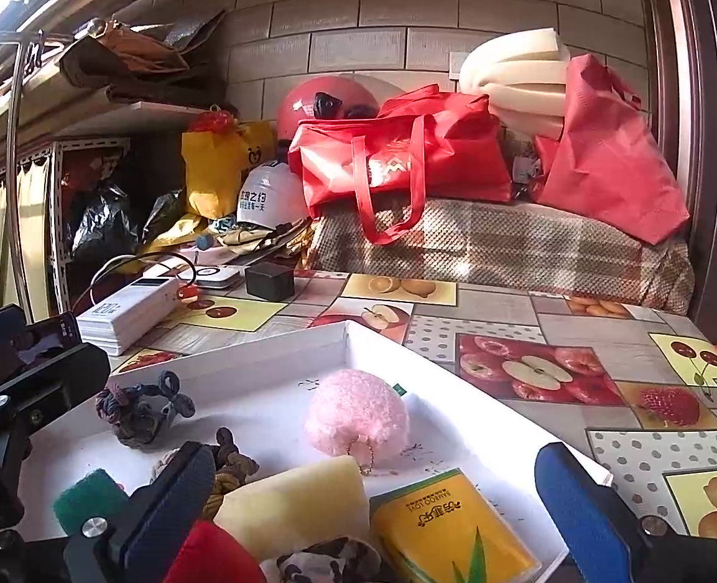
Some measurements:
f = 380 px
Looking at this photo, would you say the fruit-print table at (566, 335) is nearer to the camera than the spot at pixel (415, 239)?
Yep.
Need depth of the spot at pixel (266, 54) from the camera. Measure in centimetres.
98.7 cm.
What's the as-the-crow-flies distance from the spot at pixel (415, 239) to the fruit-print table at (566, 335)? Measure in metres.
0.348 m.
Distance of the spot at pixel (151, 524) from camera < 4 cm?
Nope.
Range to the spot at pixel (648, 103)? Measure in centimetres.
72.9 cm.
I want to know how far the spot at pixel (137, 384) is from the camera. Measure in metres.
0.239 m.
